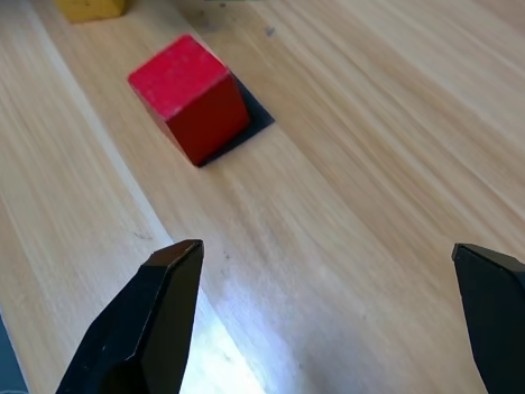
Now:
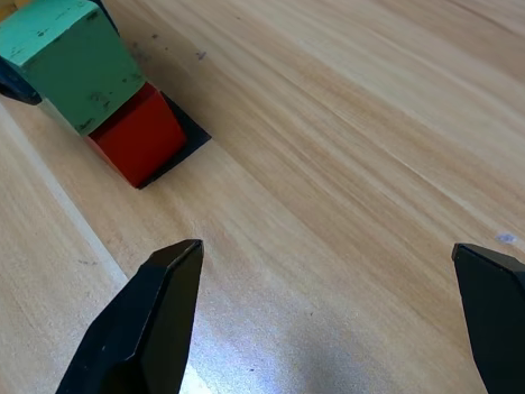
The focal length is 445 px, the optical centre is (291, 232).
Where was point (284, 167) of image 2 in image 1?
[348, 162]
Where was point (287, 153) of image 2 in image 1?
[352, 147]
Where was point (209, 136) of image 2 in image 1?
[272, 119]
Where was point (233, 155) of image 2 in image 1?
[296, 143]
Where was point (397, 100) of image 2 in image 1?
[473, 102]
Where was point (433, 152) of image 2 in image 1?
[506, 163]
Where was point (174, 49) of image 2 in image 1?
[242, 22]
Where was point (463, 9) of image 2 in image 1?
out of view
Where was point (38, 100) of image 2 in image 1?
moved
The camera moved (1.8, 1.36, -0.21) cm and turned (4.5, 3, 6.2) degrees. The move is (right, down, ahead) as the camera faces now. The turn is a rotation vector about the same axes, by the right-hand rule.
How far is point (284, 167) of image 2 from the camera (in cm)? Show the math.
Match in image 1: (348, 162)
Lens distortion: small
With the camera's turn undone = (348, 162) rotated by (-4.5, -3, -6.2) degrees = (318, 193)
Shift in x = 318 − 284 = 34 px
Pixels from centre = 318 − 291 = 27 px
Depth = (focal length × move right − pixels from centre × move ahead) / shift = (445 × 1.8 − 27 × (-0.21)) / 34 = (801 − (-5.67)) / 34 = 806.67 / 34 = 23.7 cm
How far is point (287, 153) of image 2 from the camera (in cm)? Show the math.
Match in image 1: (352, 147)
Lens distortion: small
With the camera's turn undone = (352, 147) rotated by (-4.5, -3, -6.2) degrees = (320, 178)
Shift in x = 320 − 287 = 33 px
Pixels from centre = 320 − 291 = 29 px
Depth = (focal length × move right − pixels from centre × move ahead) / shift = (445 × 1.8 − 29 × (-0.21)) / 33 = (801 − (-6.09)) / 33 = 807.09 / 33 = 24.5 cm
